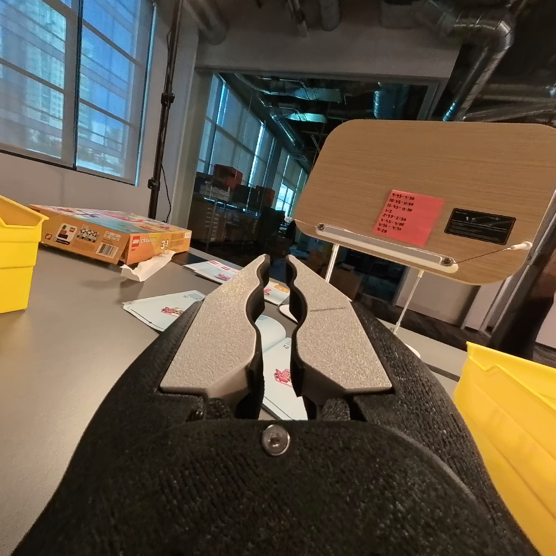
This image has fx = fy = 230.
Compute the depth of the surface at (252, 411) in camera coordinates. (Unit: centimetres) I'd estimate 19.5 cm.
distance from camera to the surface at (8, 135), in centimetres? Roughly 207.9 cm from the viewpoint.
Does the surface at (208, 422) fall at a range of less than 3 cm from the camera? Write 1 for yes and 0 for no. 0
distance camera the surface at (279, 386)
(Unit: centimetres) Maybe 23.8 cm.
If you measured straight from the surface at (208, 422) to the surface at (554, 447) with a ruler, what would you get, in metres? roughly 0.198 m
